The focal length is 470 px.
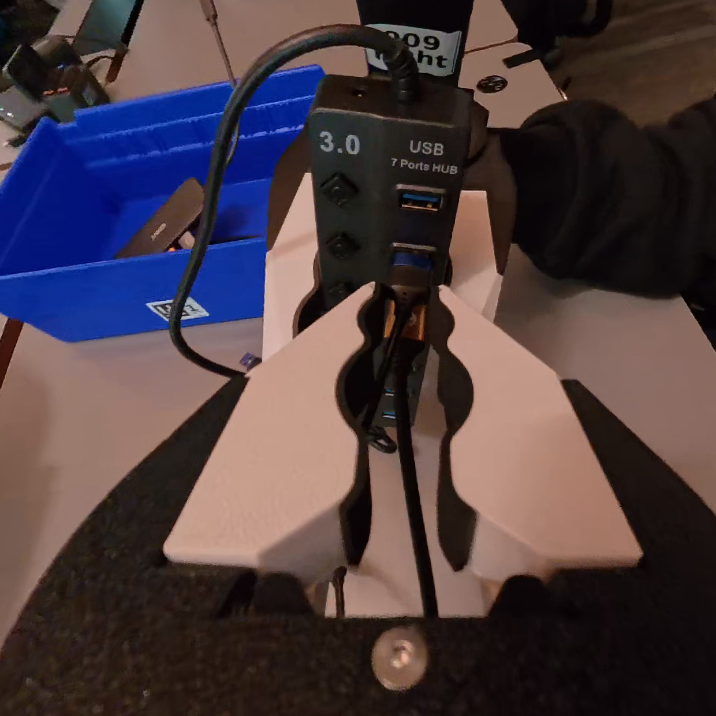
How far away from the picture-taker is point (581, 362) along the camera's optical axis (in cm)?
32.6

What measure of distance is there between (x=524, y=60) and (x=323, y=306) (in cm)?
51.2

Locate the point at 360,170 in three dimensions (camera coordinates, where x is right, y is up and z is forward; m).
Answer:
(0.001, 0.054, 0.132)

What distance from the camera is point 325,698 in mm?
49

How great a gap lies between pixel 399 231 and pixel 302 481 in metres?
0.094

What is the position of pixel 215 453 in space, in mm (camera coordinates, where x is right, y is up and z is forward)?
(-23, -16, 83)

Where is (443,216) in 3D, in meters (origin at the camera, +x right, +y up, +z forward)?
(0.027, 0.043, 0.139)

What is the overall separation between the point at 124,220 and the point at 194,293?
0.220 meters

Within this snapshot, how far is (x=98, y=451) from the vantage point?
393 millimetres

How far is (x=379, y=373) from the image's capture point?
6.01 inches

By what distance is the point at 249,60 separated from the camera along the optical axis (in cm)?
67.2

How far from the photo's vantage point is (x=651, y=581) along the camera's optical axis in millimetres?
59

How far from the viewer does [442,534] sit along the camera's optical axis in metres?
0.079

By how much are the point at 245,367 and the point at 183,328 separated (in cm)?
8.2

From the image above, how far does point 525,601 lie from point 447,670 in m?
0.014

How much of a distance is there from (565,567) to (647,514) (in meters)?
0.017

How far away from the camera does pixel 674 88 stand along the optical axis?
145.0cm

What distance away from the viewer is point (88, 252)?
1.642 ft
